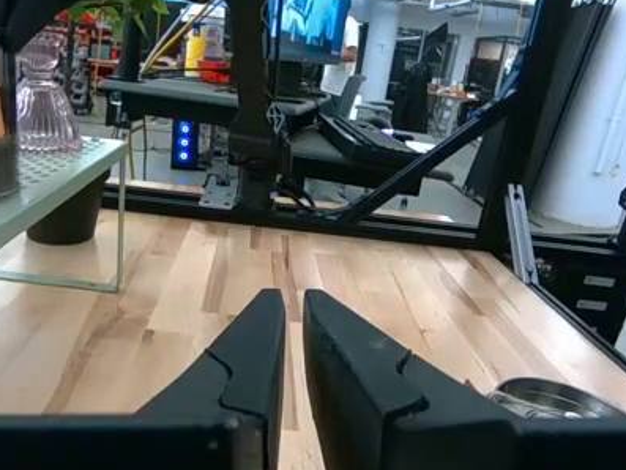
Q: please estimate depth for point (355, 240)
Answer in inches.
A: 24.9 in
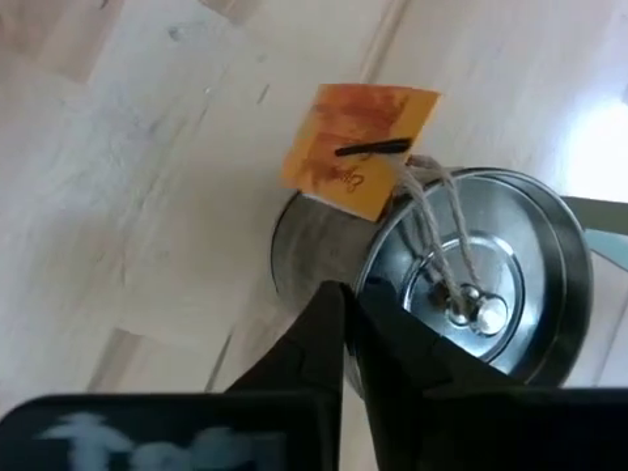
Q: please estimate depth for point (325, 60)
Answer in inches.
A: 6.9 in
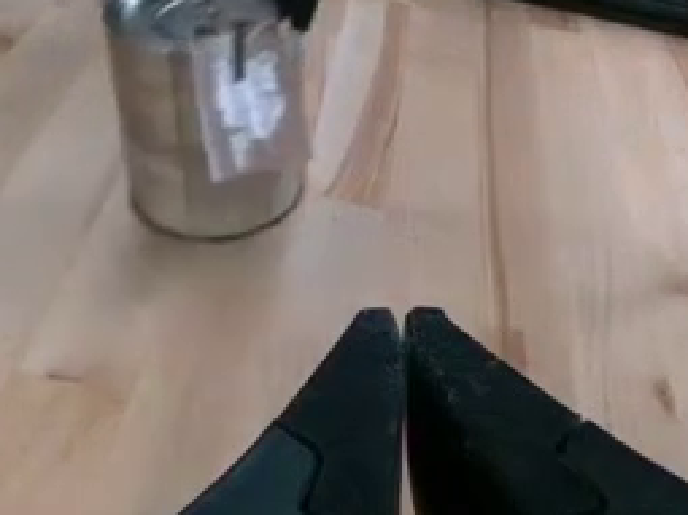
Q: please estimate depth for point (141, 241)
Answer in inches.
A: 15.4 in
